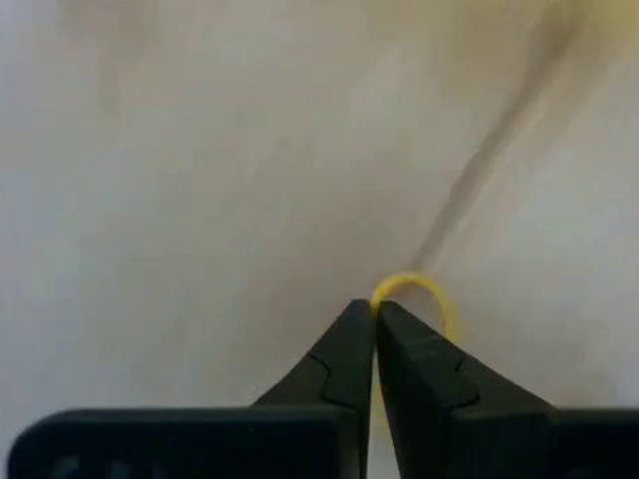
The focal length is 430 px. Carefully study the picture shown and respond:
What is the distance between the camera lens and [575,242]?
11.9 centimetres

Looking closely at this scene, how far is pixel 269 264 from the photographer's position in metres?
0.114

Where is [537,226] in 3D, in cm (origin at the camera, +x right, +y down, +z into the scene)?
(6.1, -0.4, 11.8)

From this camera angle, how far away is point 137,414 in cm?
3.5

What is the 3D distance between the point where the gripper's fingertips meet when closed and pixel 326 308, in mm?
14

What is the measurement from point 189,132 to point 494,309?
0.095 m

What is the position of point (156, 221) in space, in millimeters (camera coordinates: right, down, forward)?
(-41, -5, 111)

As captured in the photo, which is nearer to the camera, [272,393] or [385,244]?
[272,393]

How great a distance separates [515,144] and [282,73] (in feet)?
0.213

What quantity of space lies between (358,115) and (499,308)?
6.6 cm

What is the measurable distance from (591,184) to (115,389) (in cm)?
14.2

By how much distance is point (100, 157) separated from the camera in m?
0.108

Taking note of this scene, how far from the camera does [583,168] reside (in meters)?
0.117

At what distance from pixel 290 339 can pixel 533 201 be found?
7.7cm

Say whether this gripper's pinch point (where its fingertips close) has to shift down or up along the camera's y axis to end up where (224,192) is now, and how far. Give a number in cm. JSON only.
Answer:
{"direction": "up", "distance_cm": 3.2}

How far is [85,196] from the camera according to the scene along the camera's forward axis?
10.9 cm

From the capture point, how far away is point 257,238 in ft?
0.371

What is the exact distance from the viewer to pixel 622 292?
0.399 feet

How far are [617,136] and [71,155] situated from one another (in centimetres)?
14.5

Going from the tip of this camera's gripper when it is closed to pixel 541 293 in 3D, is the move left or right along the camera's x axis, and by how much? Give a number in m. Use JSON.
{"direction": "right", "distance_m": 0.049}

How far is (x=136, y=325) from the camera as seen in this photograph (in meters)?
0.113

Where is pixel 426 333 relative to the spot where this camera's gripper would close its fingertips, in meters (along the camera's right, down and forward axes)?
(0.007, -0.002, -0.025)

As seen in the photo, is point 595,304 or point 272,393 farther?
point 595,304

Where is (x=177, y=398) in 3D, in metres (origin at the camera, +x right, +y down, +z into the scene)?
(-0.038, 0.043, 0.116)
